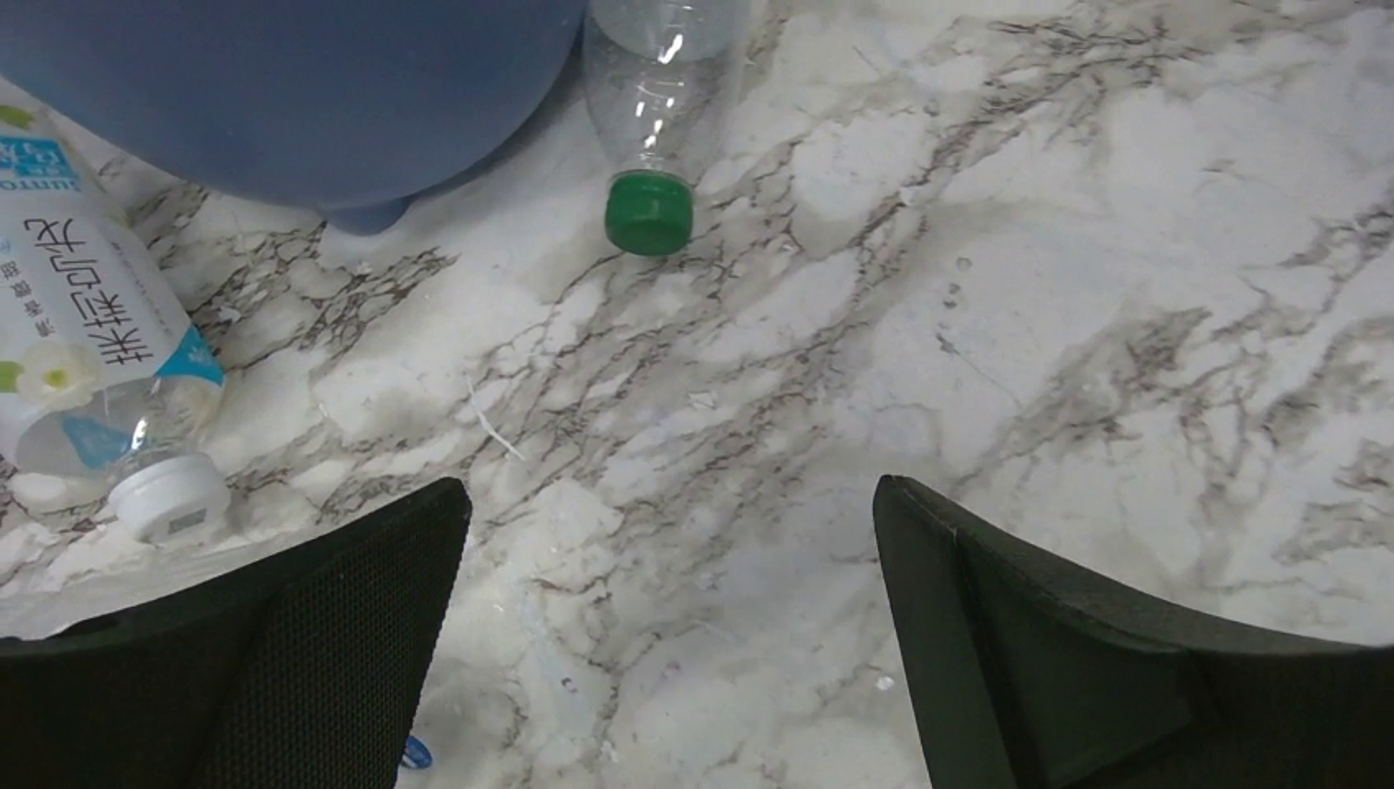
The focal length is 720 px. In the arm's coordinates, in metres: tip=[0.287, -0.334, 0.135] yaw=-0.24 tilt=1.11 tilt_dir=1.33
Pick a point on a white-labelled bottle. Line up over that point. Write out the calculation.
White-labelled bottle: pixel (660, 45)
Going straight down, the gripper lands at: (681, 527)
Gap right in the picture ≈ -0.007 m
Gap up in the picture ≈ 0.172 m
Picture right, in the arm's axes = (cos(yaw), sin(yaw)) = (cos(-0.24), sin(-0.24)) = (0.971, -0.238)
Picture up, in the arm's axes = (-sin(yaw), cos(yaw)) = (0.238, 0.971)
Move = gap right × picture right + gap up × picture up = -0.007 × (0.971, -0.238) + 0.172 × (0.238, 0.971) = (0.034, 0.169) m
New position = tip + move = (0.287, -0.334) + (0.034, 0.169) = (0.321, -0.165) m
Distance to move = √(0.034² + 0.169²) = 0.172 m
Lined up already (within 0.02 m)? 0.172 ≥ 0.02, so no
